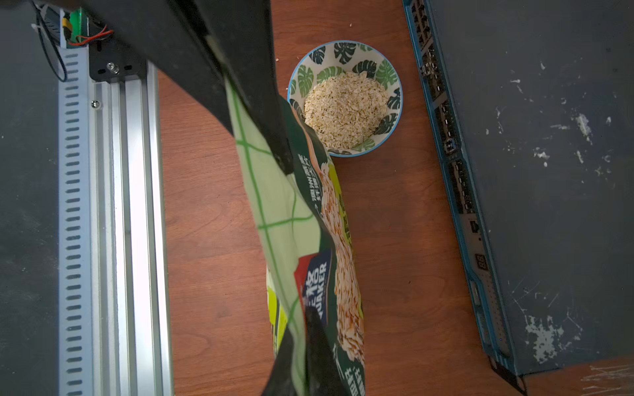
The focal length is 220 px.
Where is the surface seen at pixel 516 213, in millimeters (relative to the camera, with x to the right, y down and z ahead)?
(221, 19, 233)

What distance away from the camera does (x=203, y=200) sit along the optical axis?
0.926 feet

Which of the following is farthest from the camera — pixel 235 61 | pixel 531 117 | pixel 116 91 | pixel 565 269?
pixel 116 91

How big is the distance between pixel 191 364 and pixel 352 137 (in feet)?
1.017

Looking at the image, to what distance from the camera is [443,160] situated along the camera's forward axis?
0.275 m

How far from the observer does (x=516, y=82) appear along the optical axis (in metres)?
0.251

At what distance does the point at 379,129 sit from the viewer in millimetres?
249

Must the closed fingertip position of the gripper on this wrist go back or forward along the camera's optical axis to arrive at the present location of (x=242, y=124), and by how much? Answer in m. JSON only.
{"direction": "back", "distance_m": 0.023}

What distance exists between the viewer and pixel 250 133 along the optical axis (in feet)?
0.245

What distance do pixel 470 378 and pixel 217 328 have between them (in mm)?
300

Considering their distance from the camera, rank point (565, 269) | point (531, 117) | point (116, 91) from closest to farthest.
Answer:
point (565, 269)
point (531, 117)
point (116, 91)

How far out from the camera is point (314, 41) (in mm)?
306

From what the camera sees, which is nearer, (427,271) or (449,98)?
(449,98)

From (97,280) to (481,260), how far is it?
1.472ft

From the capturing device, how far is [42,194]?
11.15 inches

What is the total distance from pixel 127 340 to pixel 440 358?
37.0cm

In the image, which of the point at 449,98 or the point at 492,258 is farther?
the point at 449,98

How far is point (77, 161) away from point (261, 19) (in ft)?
1.194

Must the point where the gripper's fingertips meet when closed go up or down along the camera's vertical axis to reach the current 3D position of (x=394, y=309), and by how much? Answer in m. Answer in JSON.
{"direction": "down", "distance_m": 0.077}

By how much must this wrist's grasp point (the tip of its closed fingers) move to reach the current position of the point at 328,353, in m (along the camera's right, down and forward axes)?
(0.006, -0.006, -0.028)

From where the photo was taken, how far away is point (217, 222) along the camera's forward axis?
27.9 centimetres

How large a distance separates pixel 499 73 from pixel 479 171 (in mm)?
111

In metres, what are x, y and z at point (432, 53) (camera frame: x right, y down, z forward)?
(0.152, -0.157, 0.266)

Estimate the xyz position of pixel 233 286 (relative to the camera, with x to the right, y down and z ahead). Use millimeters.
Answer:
(-88, 104, 271)

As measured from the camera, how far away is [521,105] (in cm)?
24.8

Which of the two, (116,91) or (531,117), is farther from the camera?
(116,91)

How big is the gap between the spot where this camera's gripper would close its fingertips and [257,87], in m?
0.087
